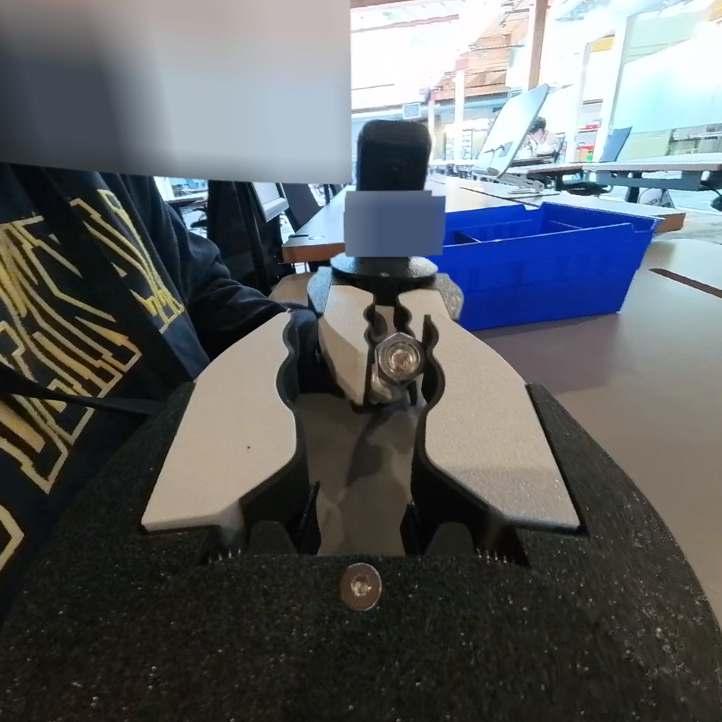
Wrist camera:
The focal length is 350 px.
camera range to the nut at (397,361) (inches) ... 5.2
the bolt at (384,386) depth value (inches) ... 5.7
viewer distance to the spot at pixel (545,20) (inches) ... 178.5
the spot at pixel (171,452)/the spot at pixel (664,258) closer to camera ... spot at pixel (171,452)
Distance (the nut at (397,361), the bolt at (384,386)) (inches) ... 0.7
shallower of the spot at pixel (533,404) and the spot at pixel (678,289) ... spot at pixel (533,404)
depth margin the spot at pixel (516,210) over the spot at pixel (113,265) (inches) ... 12.6
